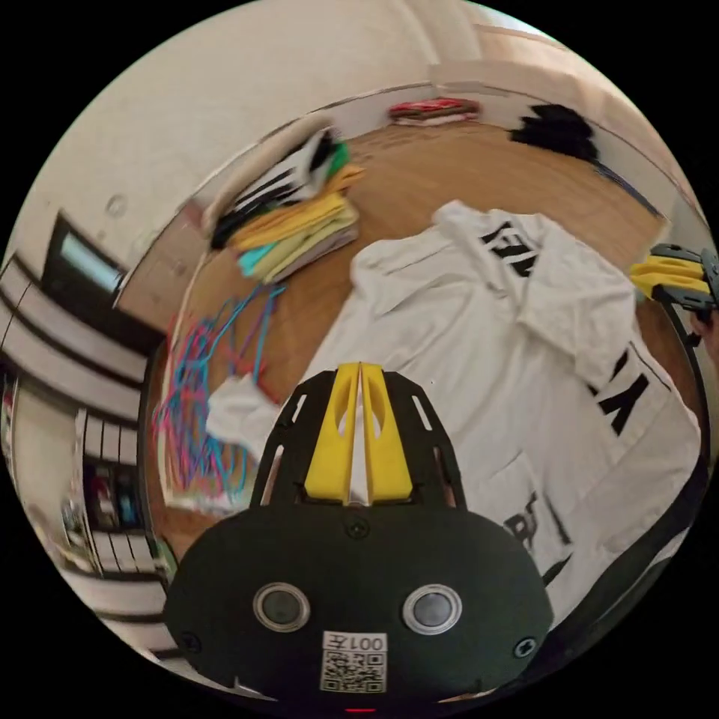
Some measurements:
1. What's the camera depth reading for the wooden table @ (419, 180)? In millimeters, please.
That's 465 mm.
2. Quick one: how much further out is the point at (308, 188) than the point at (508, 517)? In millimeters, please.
About 98 mm further away.
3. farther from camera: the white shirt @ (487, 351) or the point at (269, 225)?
It would be the point at (269, 225).
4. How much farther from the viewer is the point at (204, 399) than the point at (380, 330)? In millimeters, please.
88 mm farther.
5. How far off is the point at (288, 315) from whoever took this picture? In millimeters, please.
I'd say 396 mm.
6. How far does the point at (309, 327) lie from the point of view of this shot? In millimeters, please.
It's about 360 mm away.
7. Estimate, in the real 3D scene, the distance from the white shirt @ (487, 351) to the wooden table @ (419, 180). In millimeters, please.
575 mm
